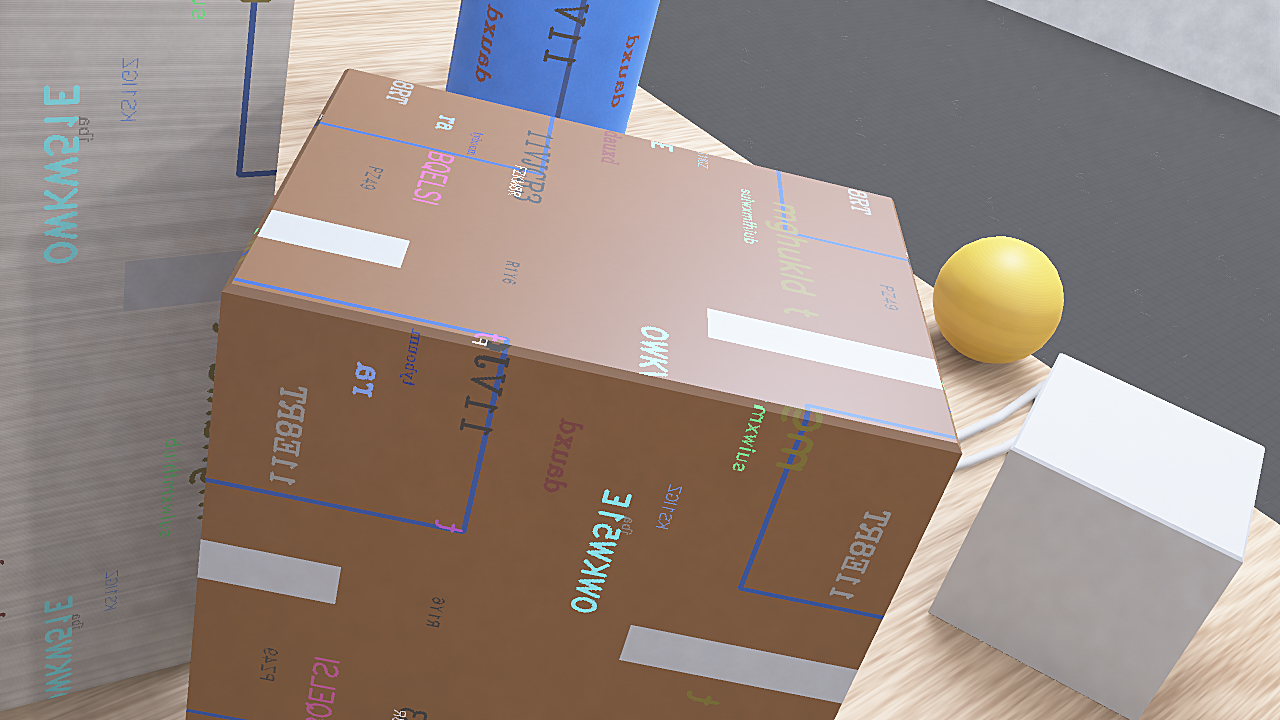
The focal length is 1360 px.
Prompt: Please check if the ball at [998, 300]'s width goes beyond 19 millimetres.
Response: Yes

